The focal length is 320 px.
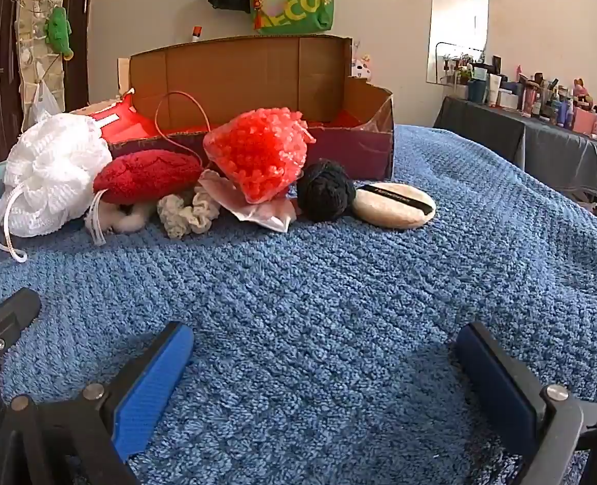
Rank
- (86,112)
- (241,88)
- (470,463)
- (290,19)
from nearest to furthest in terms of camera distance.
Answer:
(470,463)
(86,112)
(241,88)
(290,19)

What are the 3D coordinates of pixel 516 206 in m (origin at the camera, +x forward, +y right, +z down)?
(0.206, 0.173, -0.028)

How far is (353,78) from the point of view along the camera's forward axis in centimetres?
35.6

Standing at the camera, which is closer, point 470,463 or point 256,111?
point 470,463

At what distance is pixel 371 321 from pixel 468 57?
1.54 m

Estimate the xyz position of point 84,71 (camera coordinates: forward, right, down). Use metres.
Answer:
(1.216, -1.171, -0.892)

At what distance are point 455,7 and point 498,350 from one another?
1575 millimetres

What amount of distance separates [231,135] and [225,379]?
0.12 metres

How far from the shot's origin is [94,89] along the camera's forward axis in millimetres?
1298

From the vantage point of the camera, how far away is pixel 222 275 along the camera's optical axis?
14.1cm

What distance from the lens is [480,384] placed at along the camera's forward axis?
78 millimetres

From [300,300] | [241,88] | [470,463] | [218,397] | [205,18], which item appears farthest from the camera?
[205,18]

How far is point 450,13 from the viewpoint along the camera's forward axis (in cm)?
102.4

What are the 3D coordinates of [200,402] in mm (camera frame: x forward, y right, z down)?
(83, -30, 48)

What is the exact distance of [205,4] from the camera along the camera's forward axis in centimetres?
107.8

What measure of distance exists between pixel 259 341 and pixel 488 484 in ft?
0.29

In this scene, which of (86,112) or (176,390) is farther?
(86,112)

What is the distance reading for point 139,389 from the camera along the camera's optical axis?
6.9cm

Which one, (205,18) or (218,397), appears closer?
(218,397)

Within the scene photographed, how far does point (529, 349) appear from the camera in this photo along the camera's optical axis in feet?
0.30

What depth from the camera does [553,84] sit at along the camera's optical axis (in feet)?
3.22

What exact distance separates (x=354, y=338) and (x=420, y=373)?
0.03m

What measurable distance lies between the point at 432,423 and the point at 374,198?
0.14m
